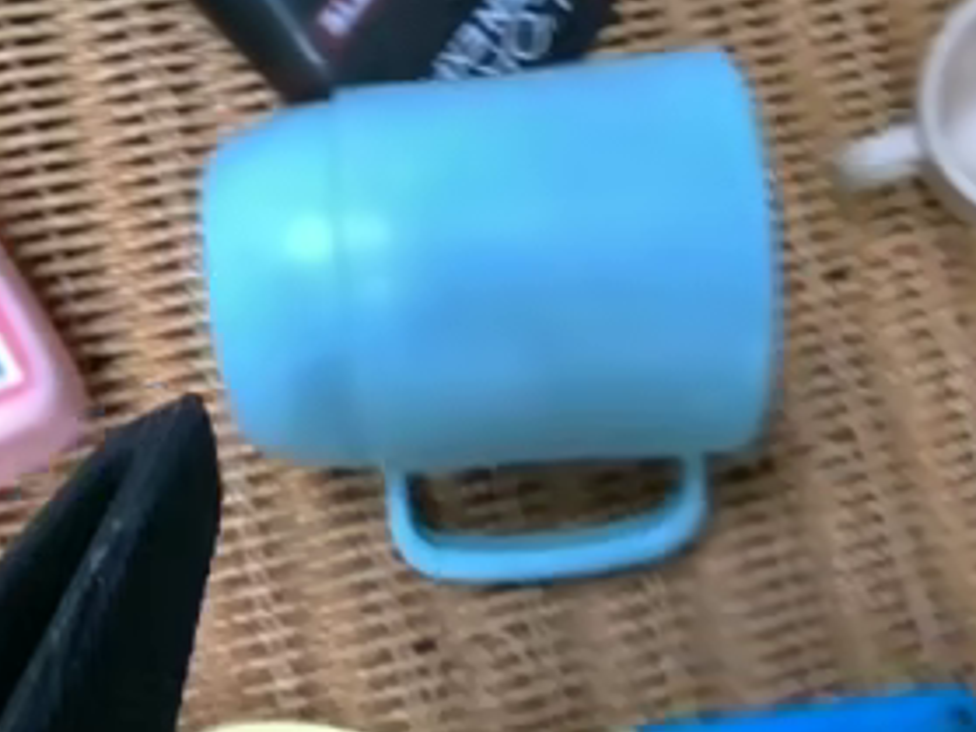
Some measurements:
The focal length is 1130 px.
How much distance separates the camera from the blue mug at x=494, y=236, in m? 0.193 metres
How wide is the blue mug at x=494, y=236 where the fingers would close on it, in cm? 9.8 centimetres
